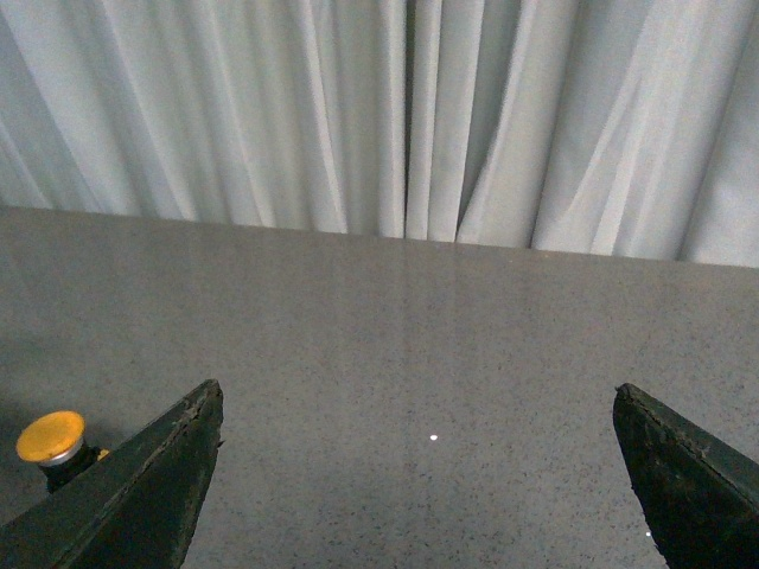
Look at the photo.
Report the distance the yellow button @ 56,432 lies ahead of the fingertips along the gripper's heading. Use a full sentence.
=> In the pointing direction, the distance still to close between the jaws and the yellow button @ 56,432 is 13.7 centimetres.
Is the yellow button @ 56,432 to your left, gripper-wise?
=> Yes.
